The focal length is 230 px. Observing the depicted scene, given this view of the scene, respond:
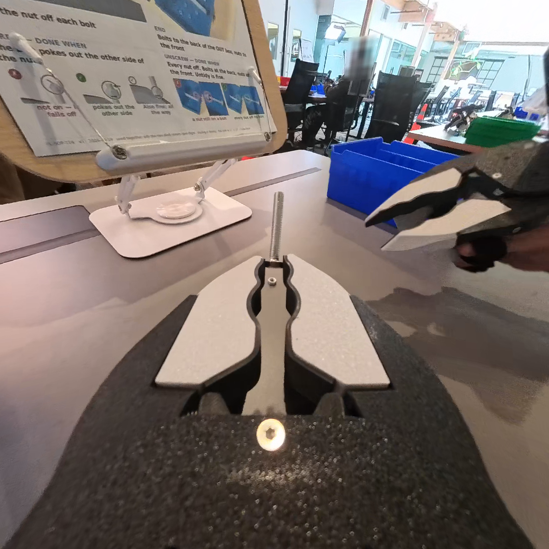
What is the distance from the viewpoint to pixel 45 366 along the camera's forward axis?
19.1cm

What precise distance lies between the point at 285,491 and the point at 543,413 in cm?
28.8

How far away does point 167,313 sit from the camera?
0.242 m

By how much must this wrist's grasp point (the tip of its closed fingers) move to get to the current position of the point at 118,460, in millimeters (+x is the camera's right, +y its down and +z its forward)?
(-29, 46, -98)

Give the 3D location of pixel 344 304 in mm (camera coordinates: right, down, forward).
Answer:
(28, 12, 90)

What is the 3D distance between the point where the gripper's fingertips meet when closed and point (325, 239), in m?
0.257

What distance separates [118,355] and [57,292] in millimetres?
120

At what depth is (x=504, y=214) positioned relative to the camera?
176 mm

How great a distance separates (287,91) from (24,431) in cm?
309.6

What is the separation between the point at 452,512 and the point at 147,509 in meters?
0.052

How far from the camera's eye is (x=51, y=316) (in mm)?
227

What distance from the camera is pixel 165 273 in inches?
11.28

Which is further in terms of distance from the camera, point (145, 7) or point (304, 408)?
point (145, 7)

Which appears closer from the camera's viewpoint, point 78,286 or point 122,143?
point 122,143

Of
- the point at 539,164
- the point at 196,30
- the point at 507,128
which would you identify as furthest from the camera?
the point at 507,128

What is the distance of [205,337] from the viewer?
0.076 meters

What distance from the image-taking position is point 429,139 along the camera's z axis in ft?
4.625

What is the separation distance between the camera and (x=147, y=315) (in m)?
0.238

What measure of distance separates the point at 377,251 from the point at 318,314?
323mm

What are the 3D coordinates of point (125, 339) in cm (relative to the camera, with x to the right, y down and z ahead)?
(-13.9, 6.1, 21.6)

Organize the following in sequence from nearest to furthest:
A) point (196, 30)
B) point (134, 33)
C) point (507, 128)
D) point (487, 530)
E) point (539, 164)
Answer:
1. point (487, 530)
2. point (539, 164)
3. point (134, 33)
4. point (196, 30)
5. point (507, 128)

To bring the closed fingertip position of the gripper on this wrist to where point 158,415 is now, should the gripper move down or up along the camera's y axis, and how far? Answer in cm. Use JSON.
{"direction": "down", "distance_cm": 4.4}

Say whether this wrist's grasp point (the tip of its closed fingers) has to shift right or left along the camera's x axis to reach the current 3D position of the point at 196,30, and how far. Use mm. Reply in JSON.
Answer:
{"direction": "left", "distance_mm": 88}

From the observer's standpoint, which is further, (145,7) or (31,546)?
(145,7)

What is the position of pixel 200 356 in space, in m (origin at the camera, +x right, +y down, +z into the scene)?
(-0.023, 0.025, 0.070)

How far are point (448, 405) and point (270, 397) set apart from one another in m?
0.155

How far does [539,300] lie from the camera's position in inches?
12.23
